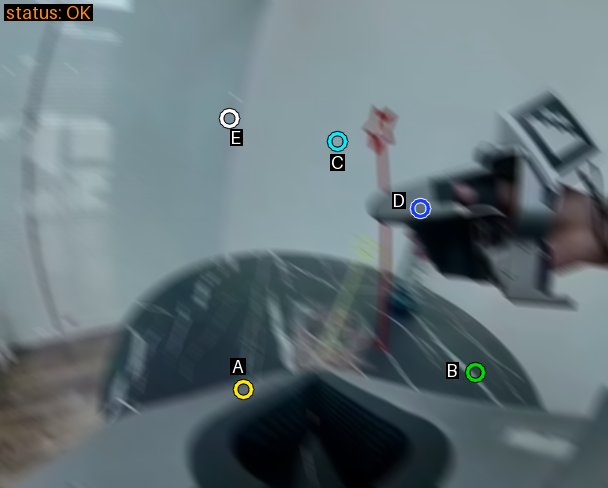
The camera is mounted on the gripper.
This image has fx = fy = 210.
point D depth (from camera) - 15.8 centimetres
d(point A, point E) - 143.8 centimetres
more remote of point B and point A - Point B
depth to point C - 94.9 centimetres
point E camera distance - 118.0 centimetres
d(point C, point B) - 98.5 centimetres
